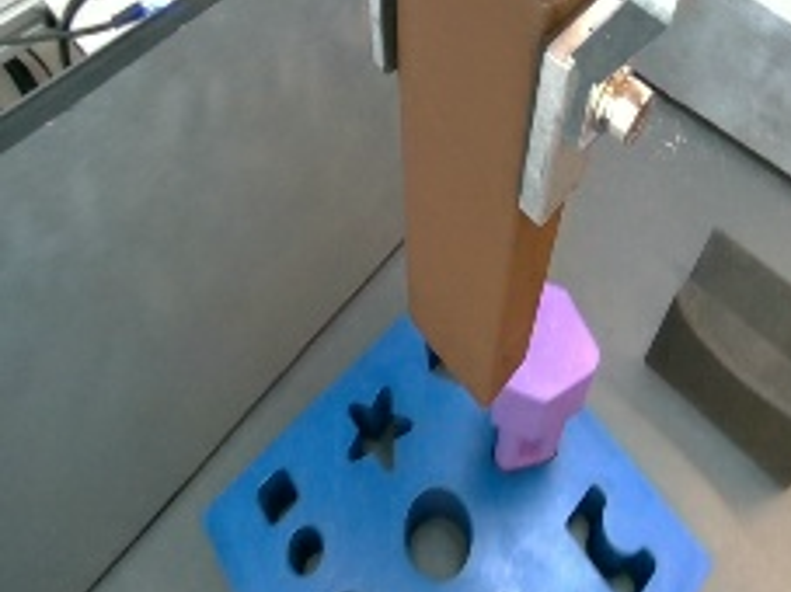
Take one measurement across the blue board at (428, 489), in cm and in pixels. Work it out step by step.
True span ≈ 27.6 cm
Edges: (228, 489), (653, 489)
Apparent span = 653 - 228 = 425 px
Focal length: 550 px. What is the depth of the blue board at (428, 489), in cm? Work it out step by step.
Depth = focal length × true span / apparent span = 550 × 27.6 / 425 = 35.7 cm
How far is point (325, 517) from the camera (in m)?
0.345
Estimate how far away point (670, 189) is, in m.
0.534
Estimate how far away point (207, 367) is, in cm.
40.7
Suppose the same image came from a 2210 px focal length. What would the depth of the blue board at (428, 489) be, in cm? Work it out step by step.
Depth = focal length × true span / apparent span = 2210 × 27.6 / 425 = 143.5 cm
